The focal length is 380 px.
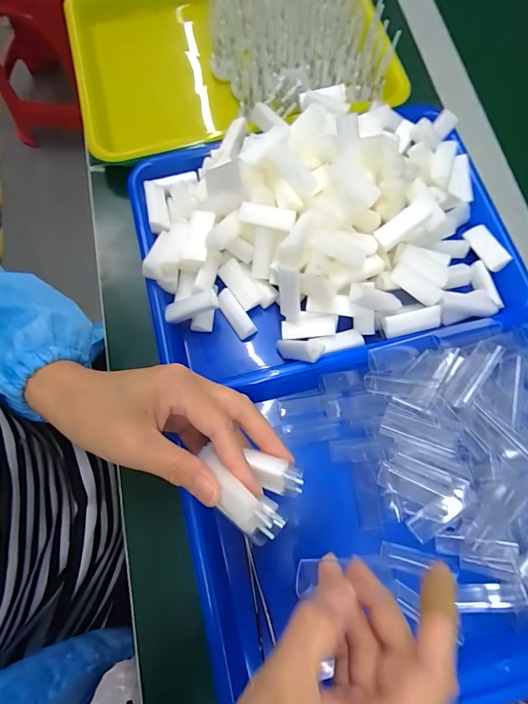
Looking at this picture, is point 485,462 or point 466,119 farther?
point 466,119

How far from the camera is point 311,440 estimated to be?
1.061ft

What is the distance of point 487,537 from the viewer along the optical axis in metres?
0.280

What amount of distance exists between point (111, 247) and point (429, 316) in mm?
802

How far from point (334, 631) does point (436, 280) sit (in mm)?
273

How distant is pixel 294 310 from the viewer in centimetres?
33.3

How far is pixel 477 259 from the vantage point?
0.364 metres

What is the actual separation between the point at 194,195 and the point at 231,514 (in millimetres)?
278

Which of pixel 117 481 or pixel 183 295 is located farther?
pixel 117 481

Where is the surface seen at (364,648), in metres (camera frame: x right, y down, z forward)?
(0.056, 0.166, 0.212)

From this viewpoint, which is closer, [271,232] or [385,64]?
[271,232]

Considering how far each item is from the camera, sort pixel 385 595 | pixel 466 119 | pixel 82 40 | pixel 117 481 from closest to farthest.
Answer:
pixel 385 595
pixel 117 481
pixel 82 40
pixel 466 119

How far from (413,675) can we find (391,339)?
0.227m

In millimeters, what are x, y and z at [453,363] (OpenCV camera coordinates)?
(149, 9, 306)

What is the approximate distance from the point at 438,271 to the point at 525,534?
0.212 meters

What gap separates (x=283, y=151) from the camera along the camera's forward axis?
322 mm

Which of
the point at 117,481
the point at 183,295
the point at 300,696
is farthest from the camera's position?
the point at 117,481

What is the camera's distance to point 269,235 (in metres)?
0.326

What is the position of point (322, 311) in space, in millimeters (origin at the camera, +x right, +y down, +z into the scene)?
(51, -35, 339)

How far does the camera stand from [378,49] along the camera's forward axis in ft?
1.275

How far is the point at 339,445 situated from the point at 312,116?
0.290m

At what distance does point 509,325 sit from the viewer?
0.328 metres

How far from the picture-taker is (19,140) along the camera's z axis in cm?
125.5
